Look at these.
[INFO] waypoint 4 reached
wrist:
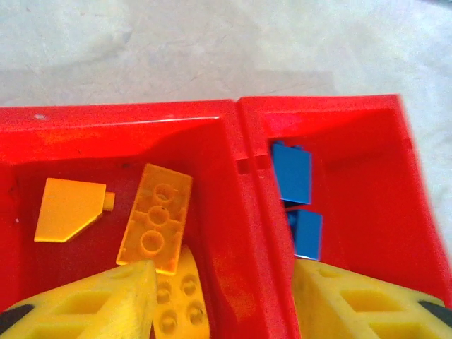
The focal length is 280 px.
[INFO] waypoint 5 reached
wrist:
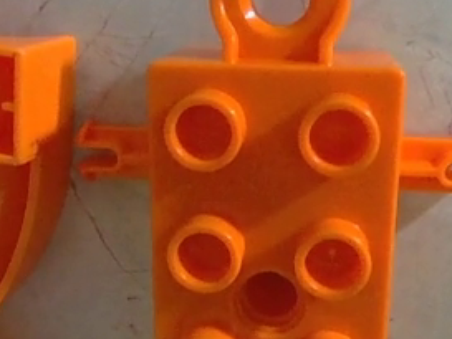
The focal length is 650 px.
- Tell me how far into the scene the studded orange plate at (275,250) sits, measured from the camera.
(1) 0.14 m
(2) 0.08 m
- 2
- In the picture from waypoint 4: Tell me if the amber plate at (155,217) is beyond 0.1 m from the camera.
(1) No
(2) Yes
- 2
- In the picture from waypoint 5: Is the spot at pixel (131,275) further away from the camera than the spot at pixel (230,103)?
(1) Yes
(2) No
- 1
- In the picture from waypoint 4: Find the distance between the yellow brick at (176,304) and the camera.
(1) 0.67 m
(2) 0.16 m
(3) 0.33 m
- 2
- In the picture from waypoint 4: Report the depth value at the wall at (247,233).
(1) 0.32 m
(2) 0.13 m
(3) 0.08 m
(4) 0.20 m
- 2
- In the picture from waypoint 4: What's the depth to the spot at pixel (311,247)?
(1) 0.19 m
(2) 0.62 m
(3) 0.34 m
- 1
